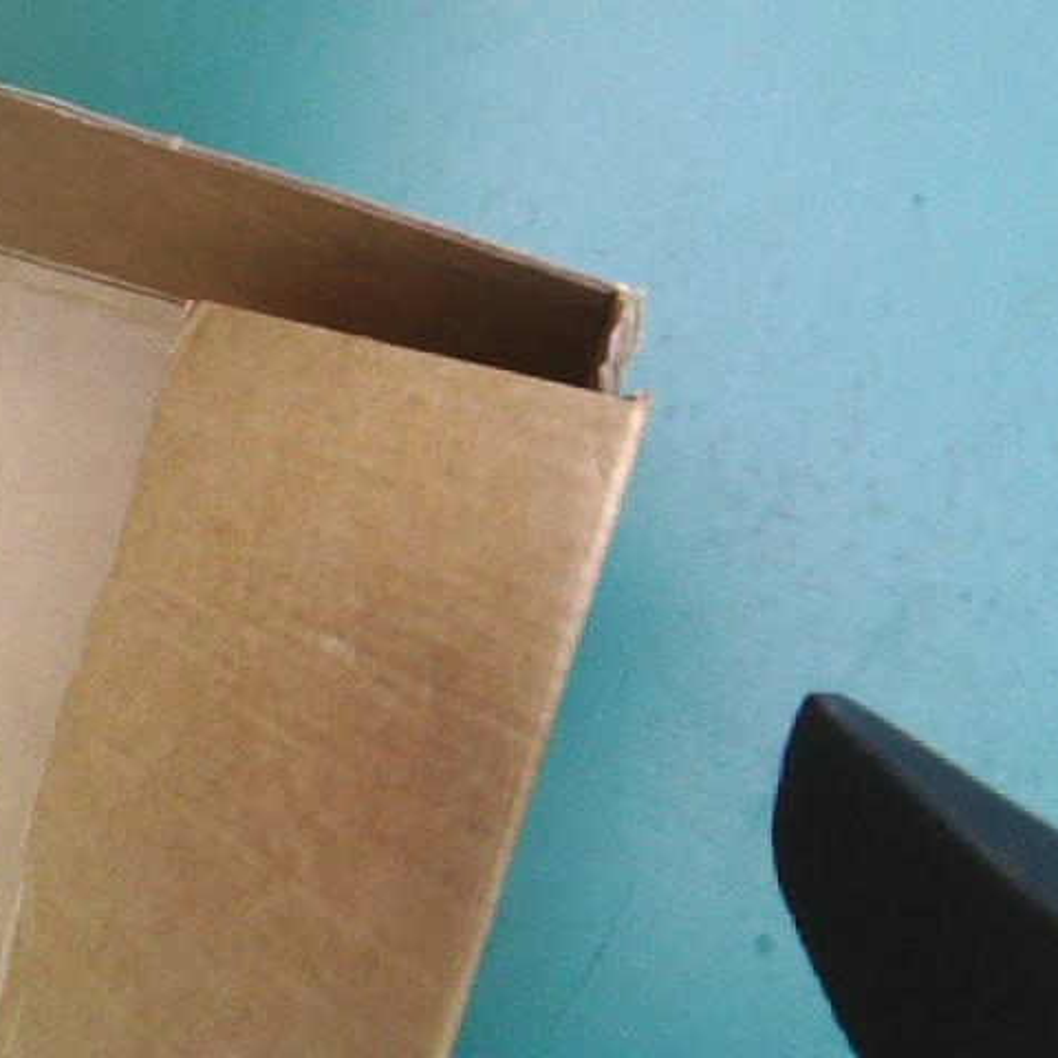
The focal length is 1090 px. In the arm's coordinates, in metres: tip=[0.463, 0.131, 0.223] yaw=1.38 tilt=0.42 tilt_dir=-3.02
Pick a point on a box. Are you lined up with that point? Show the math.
Box: pixel (76, 413)
Spot straight below the gripper: (452, 634)
Offset right in the image ≈ -0.095 m
Offset up in the image ≈ 0.052 m
Image right, in the arm's axes = (cos(yaw), sin(yaw)) = (cos(1.38), sin(1.38)) = (0.190, 0.982)
Image up, in the arm's axes = (-sin(yaw), cos(yaw)) = (-0.982, 0.190)
Move = offset right × image right + offset up × image up = -0.095 × (0.190, 0.982) + 0.052 × (-0.982, 0.190) = (-0.069, -0.083) m
Target = tip + move = (0.463, 0.131) + (-0.069, -0.083) = (0.394, 0.048) m
Length of the move = √((-0.069)² + (-0.083)²) = 0.108 m
Lined up (within 0.02 m)? 0.108 ≥ 0.02, so no
